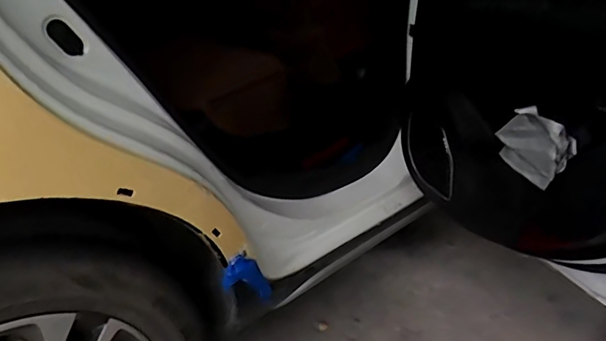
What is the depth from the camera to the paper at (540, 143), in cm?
67.0
